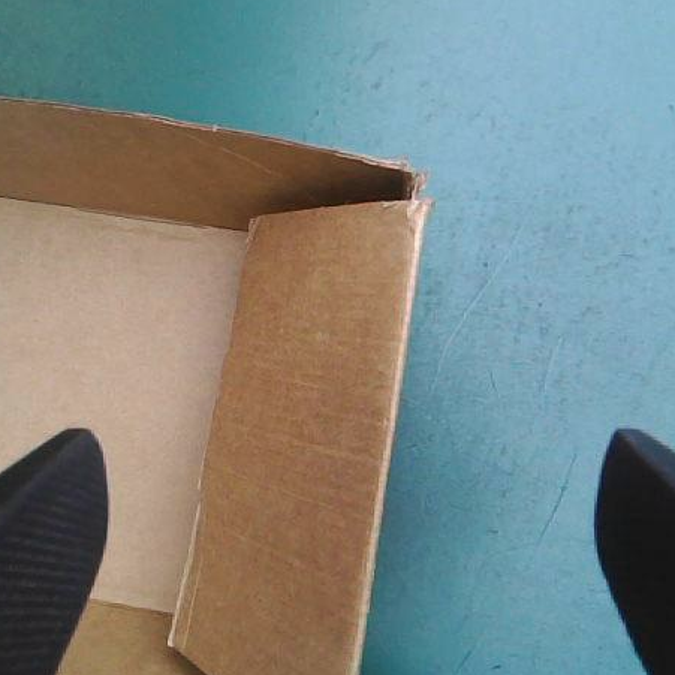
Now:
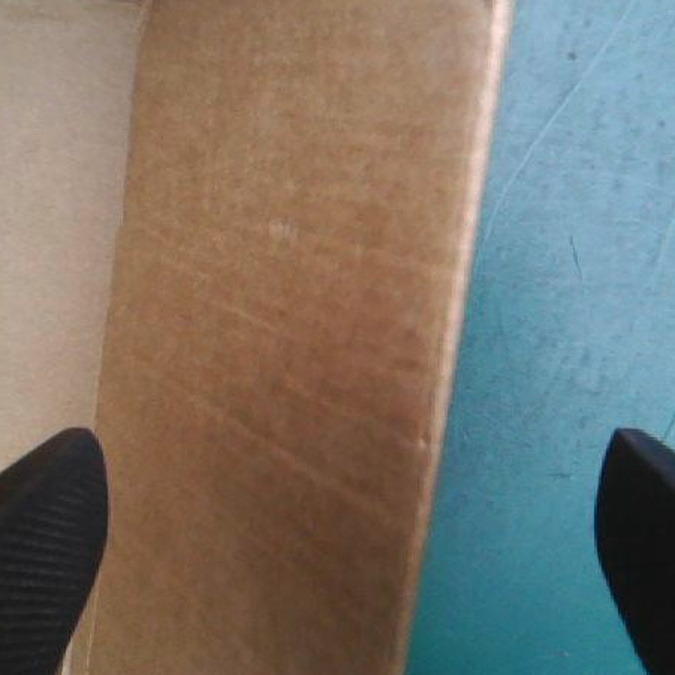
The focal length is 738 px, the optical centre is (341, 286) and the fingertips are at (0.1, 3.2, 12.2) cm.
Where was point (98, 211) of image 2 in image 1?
[201, 351]
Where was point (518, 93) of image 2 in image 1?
[454, 285]
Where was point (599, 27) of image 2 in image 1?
[500, 249]
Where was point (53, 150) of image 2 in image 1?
[177, 314]
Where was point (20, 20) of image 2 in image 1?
[165, 240]
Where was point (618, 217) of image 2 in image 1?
[518, 360]
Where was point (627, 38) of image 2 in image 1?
[516, 255]
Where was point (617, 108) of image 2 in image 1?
[513, 295]
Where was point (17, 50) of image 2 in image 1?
[161, 257]
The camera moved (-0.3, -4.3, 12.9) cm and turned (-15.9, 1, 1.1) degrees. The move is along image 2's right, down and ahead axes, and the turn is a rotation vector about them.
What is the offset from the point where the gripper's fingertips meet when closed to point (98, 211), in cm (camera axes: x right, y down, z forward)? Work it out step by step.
In image 1: (201, 351)
Lens distortion: small
Corrected for the turn = (201, 351) rotated by (15.9, -1, -1.1) degrees = (185, 147)
Parallax in x = 185 − 98 = 87 px
Pixels from centre = 185 − 341 = -156 px
Depth = (focal length × move right − pixels from centre × move ahead) ÷ parallax = (738 × (-0.3) − (-156) × 12.9) ÷ 87 = (-221.4 − (-2012.4)) ÷ 87 = 1791 ÷ 87 = 20.6 cm
Right of the camera = (x − centre x) × depth ÷ focal length = (98 − 341) × 20.6 ÷ 738 = -6.8 cm
Down from the camera = (y − centre y) × depth ÷ focal length = (211 − 286) × 20.6 ÷ 738 = -2.1 cm
Offset = (right, down, depth) − fingertips = (-6.8, -2.1, 20.6) − (0.1, 3.2, 12.2) = (-6.9, -5.3, 8.4) cm
Between the fingers? no
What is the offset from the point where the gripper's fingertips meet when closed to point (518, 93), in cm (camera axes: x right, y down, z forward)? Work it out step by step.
In image 1: (454, 285)
Lens distortion: small
Corrected for the turn = (454, 285) rotated by (15.9, -1, -1.1) degrees = (443, 73)
Parallax in x = 443 − 518 = -75 px
Pixels from centre = 443 − 341 = 102 px
Depth = (focal length × move right − pixels from centre × move ahead) ÷ parallax = (738 × (-0.3) − 102 × 12.9) ÷ (-75) = (-221.4 − 1315.8) ÷ (-75) = -1537.2 ÷ (-75) = 20.5 cm
Right of the camera = (x − centre x) × depth ÷ focal length = (518 − 341) × 20.5 ÷ 738 = 4.9 cm
Down from the camera = (y − centre y) × depth ÷ focal length = (93 − 286) × 20.5 ÷ 738 = -5.4 cm
Offset = (right, down, depth) − fingertips = (4.9, -5.4, 20.5) − (0.1, 3.2, 12.2) = (4.8, -8.6, 8.3) cm
Between the fingers? no
